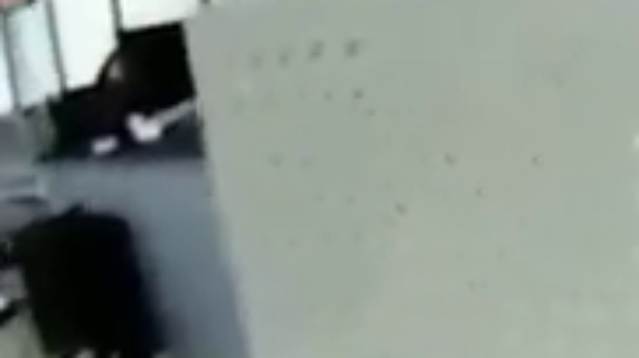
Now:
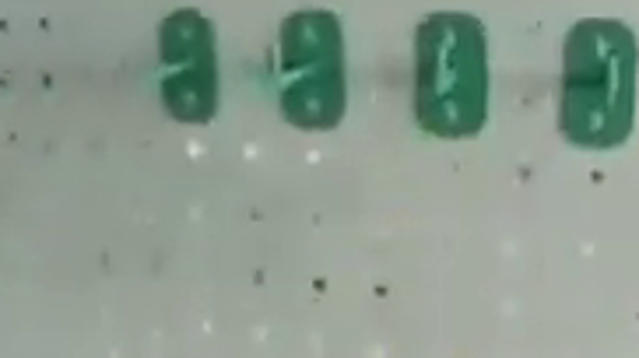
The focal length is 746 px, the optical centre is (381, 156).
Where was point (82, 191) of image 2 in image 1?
out of view
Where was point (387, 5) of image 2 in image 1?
out of view
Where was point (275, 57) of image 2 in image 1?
out of view
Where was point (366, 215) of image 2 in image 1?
out of view
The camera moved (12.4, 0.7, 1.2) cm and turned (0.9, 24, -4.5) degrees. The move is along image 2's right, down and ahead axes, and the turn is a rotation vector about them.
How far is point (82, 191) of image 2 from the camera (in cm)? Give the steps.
Match in image 1: out of view, so can't triangulate
Depth by eye ≈ 31.0 cm
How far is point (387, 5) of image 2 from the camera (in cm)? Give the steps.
Match in image 1: out of view, so can't triangulate
Depth by eye ≈ 25.8 cm
